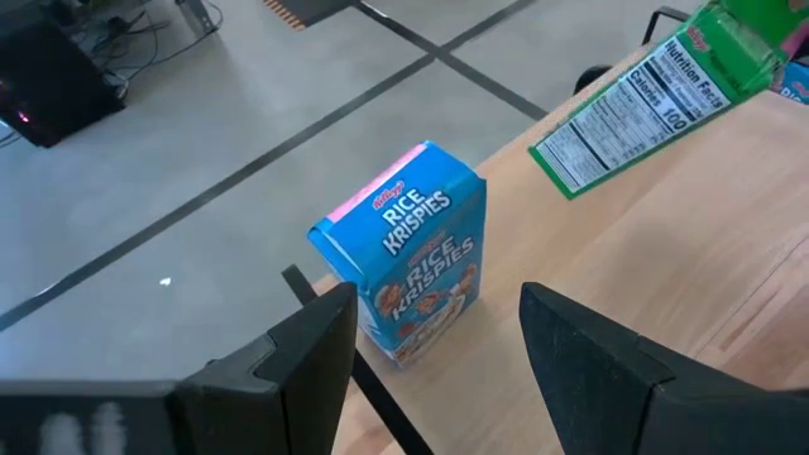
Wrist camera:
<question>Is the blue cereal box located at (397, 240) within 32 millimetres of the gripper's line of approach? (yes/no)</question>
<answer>Yes</answer>
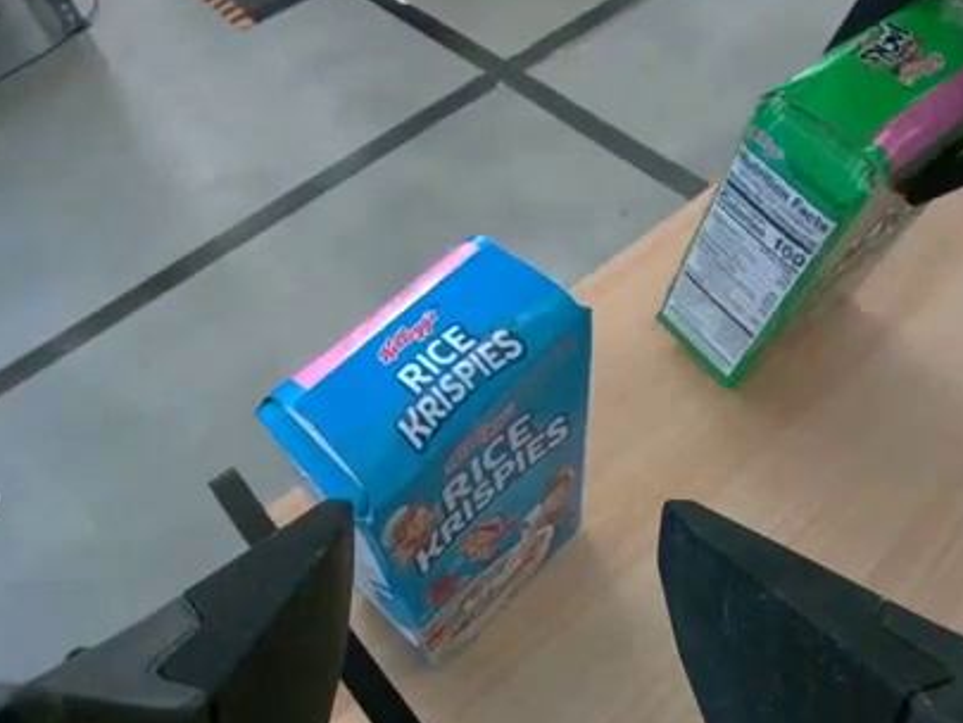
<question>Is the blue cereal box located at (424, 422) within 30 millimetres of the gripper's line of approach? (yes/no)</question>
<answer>Yes</answer>
